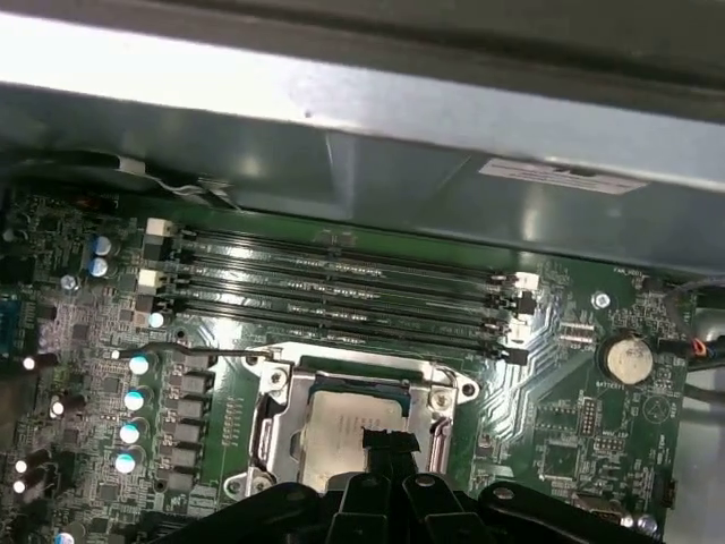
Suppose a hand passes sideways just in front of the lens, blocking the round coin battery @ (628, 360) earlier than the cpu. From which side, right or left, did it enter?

right

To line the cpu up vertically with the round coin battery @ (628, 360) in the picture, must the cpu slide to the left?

no

